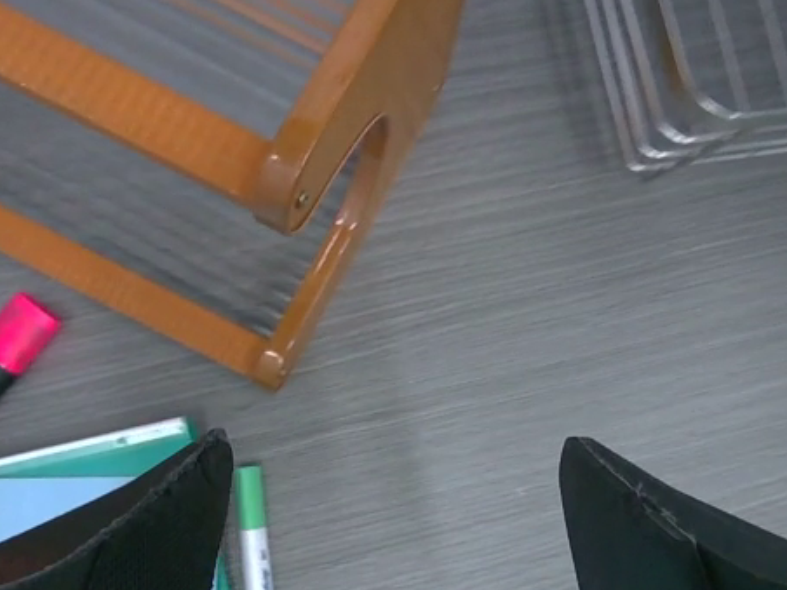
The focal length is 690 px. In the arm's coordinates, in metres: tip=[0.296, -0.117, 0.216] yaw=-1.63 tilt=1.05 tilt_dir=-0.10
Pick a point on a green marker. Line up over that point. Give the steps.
Green marker: pixel (248, 476)
Spot straight below the gripper: (377, 471)
Gap right in the image: about -0.063 m
Gap up in the image: about -0.003 m
Image right, in the arm's axes = (cos(yaw), sin(yaw)) = (cos(-1.63), sin(-1.63)) = (-0.059, -0.998)
Image up, in the arm's axes = (-sin(yaw), cos(yaw)) = (0.998, -0.059)
Move = gap right * image right + gap up * image up = -0.063 * (-0.059, -0.998) + (-0.003) * (0.998, -0.059) = (0.001, 0.063) m
Goal = tip + move = (0.296, -0.117) + (0.001, 0.063) = (0.297, -0.054) m
Length of the move = sqrt(0.001^2 + 0.063^2) = 0.063 m
Lined up before the move (within 0.02 m)? 0.063 >= 0.02, so no
